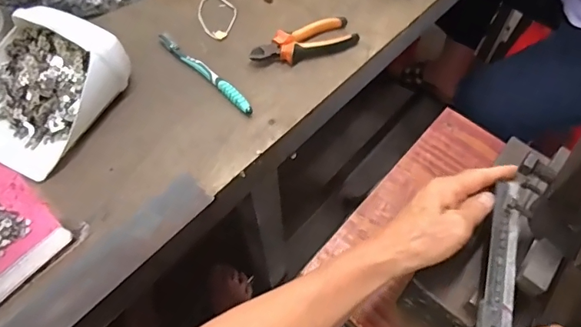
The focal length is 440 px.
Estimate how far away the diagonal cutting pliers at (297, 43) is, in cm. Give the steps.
Opposite edges: (251, 60), (355, 32)
Actual size across the view ≈ 15.0 cm
Size in pixels = √((355 − 251)² + (60 − 32)²) = 108 px
Depth = focal length × actual size / size in pixels = 440 × 15.0 / 108 = 61.1 cm
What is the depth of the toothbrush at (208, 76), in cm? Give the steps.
Opposite edges: (160, 34), (252, 111)
Actual size across the view ≈ 15.9 cm
Size in pixels = √((252 − 160)² + (111 − 34)²) = 120 px
Depth = focal length × actual size / size in pixels = 440 × 15.9 / 120 = 58.3 cm
